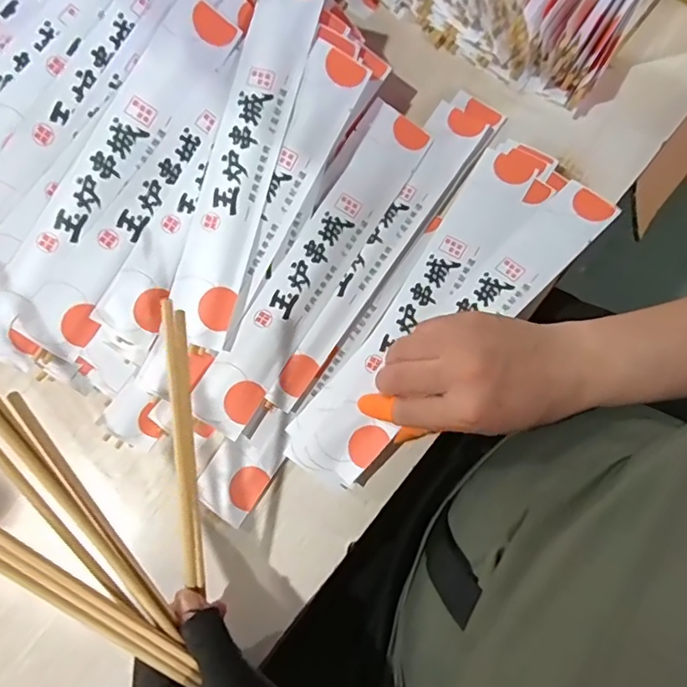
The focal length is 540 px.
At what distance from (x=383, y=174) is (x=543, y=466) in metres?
0.240

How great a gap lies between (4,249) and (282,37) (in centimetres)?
23.9

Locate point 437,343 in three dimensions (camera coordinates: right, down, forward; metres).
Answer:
(0.058, 0.000, 0.330)

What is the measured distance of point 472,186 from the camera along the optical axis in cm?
41.9

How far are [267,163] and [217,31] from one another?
0.096 metres

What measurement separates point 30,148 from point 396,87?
28.0 centimetres

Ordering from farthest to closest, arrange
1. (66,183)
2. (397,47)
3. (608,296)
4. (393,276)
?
(608,296), (397,47), (393,276), (66,183)

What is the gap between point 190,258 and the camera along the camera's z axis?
37.5cm

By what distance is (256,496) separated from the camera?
38.5 cm

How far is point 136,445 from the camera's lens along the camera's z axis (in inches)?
15.66

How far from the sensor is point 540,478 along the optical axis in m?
0.333

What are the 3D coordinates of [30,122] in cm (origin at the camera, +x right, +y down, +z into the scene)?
(-20.4, -14.4, 35.1)

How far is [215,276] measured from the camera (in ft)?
1.230

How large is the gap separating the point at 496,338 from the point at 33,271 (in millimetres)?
303

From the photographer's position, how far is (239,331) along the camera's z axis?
38.8cm

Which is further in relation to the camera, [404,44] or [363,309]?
[404,44]

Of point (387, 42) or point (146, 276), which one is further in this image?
point (387, 42)

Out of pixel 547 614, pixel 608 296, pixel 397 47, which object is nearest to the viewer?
pixel 547 614

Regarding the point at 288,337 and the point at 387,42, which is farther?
the point at 387,42

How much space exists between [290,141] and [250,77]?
52 mm

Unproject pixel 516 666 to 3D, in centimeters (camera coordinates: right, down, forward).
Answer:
(8.2, 15.4, 25.7)

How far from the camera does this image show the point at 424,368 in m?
0.328

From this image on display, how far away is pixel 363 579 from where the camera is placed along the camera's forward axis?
42.9 cm
